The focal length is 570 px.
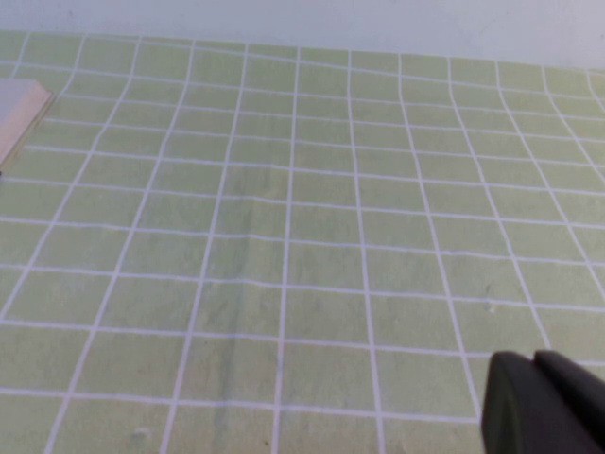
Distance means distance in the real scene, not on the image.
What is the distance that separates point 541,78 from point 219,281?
400mm

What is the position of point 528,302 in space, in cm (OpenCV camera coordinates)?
(13.2, 3.7, 33.6)

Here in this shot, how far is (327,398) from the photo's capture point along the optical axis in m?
0.277

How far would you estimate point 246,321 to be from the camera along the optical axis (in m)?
0.307

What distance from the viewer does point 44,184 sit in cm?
38.0

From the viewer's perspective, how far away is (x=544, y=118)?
0.501 metres

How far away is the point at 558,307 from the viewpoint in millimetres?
335

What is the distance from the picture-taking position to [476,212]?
0.396 meters

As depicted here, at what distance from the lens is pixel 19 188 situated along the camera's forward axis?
374mm

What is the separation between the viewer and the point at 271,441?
25.8 cm

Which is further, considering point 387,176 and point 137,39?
point 137,39

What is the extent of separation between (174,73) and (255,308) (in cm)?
27.7

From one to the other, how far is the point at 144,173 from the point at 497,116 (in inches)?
11.86

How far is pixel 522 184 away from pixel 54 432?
0.344 m

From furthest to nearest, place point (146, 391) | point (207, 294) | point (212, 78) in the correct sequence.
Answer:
point (212, 78) > point (207, 294) > point (146, 391)

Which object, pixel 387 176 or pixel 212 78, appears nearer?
pixel 387 176

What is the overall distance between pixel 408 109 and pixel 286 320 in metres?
0.263

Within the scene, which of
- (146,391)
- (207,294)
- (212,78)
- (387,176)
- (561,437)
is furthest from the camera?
(212,78)

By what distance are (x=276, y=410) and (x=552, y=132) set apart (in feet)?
1.158

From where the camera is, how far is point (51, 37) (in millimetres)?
522

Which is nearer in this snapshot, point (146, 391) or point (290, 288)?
point (146, 391)

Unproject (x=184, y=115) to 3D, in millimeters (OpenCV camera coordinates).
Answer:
(-93, -99, 459)

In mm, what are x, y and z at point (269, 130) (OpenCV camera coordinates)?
(-24, -86, 453)
